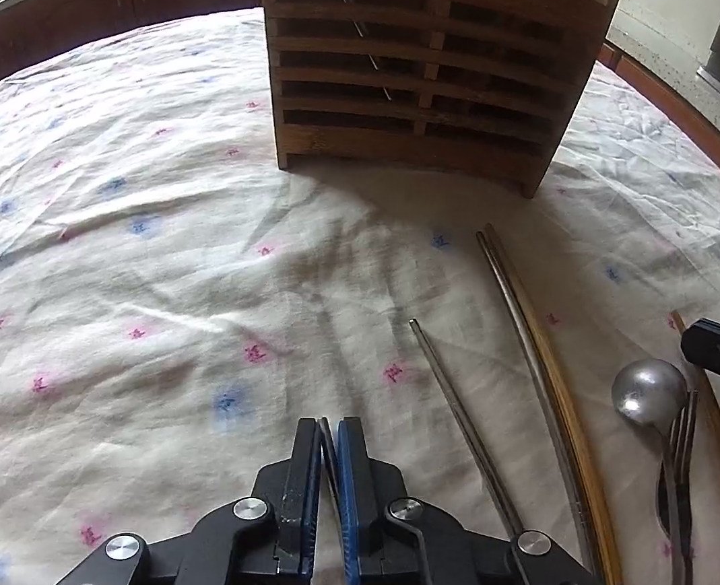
Q: From the camera, how far is point x=326, y=540?
A: about 10.6 cm
Q: farther from camera: point x=191, y=207 than point x=126, y=334?
A: yes
Q: Please estimate how far point x=326, y=540 lies from point x=126, y=334.
A: about 10.2 cm
Q: Which has the larger depth value, point x=456, y=51 or point x=401, y=142?
A: point x=401, y=142
Q: how far apart point x=444, y=226 and point x=191, y=207
A: about 11.6 cm
